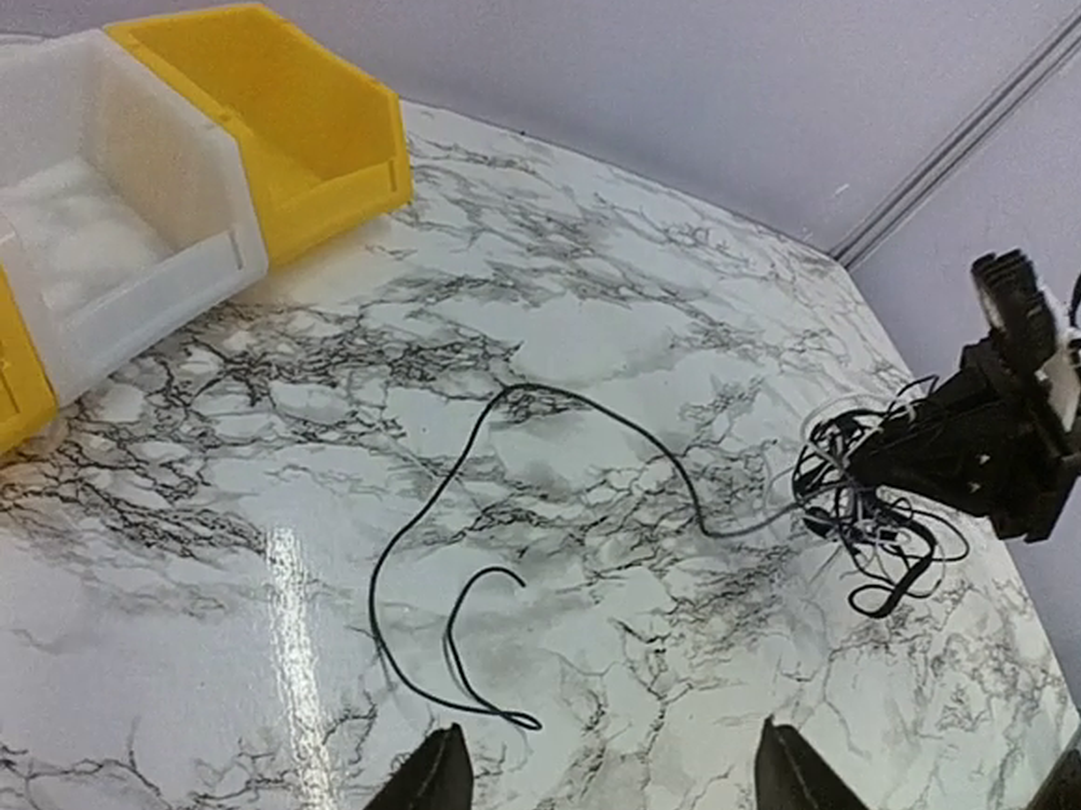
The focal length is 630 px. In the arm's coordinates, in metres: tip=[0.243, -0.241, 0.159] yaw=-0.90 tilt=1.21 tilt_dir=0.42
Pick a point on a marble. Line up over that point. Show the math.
Marble: at (205, 714)
Spot straight below the gripper: (386, 808)
Gap right in the image ≈ -0.071 m
Gap up in the image ≈ 0.018 m
Image right, in the arm's axes = (cos(yaw), sin(yaw)) = (cos(-0.90), sin(-0.90)) = (0.622, -0.783)
Image up, in the arm's axes = (-sin(yaw), cos(yaw)) = (0.783, 0.622)
Move = gap right * image right + gap up * image up = -0.071 * (0.622, -0.783) + 0.018 * (0.783, 0.622) = (-0.030, 0.067) m
Target = tip + move = (0.243, -0.241) + (-0.030, 0.067) = (0.213, -0.174) m
Distance to move = sqrt((-0.030)^2 + 0.067^2) = 0.073 m
Already lined up (within 0.02 m)? 0.073 >= 0.02, so no
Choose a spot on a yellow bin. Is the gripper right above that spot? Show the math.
Yellow bin: at (312, 121)
Spot straight below the gripper: (386, 808)
Gap right in the image ≈ -0.145 m
Gap up in the image ≈ 0.346 m
Image right, in the arm's axes = (cos(yaw), sin(yaw)) = (cos(-0.90), sin(-0.90)) = (0.622, -0.783)
Image up, in the arm's axes = (-sin(yaw), cos(yaw)) = (0.783, 0.622)
Move = gap right * image right + gap up * image up = -0.145 * (0.622, -0.783) + 0.346 * (0.783, 0.622) = (0.181, 0.329) m
Target = tip + move = (0.243, -0.241) + (0.181, 0.329) = (0.424, 0.088) m
Distance to move = sqrt(0.181^2 + 0.329^2) = 0.376 m
Lined up (within 0.02 m)? 0.376 >= 0.02, so no
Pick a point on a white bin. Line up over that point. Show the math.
White bin: at (131, 229)
Spot straight below the gripper: (386, 808)
Gap right in the image ≈ -0.202 m
Gap up in the image ≈ 0.228 m
Image right, in the arm's axes = (cos(yaw), sin(yaw)) = (cos(-0.90), sin(-0.90)) = (0.622, -0.783)
Image up, in the arm's axes = (-sin(yaw), cos(yaw)) = (0.783, 0.622)
Move = gap right * image right + gap up * image up = -0.202 * (0.622, -0.783) + 0.228 * (0.783, 0.622) = (0.053, 0.300) m
Target = tip + move = (0.243, -0.241) + (0.053, 0.300) = (0.296, 0.059) m
Distance to move = sqrt(0.053^2 + 0.300^2) = 0.305 m
Already lined up (within 0.02 m)? 0.305 >= 0.02, so no
